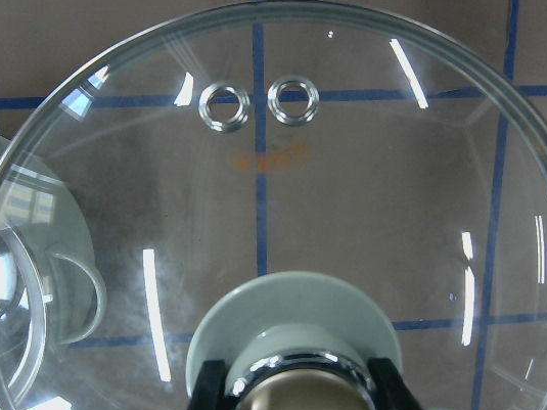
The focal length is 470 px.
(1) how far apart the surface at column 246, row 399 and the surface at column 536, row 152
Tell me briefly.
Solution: About 0.161 m apart.
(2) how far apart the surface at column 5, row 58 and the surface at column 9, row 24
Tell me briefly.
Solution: About 0.030 m apart.
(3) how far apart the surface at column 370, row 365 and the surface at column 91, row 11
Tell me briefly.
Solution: About 0.388 m apart.
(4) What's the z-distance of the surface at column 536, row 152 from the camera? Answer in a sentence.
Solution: I'd estimate 0.203 m.
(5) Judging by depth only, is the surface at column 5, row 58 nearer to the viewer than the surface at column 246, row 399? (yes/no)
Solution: no
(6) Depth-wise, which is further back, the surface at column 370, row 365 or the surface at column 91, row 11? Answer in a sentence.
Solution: It's the surface at column 91, row 11.
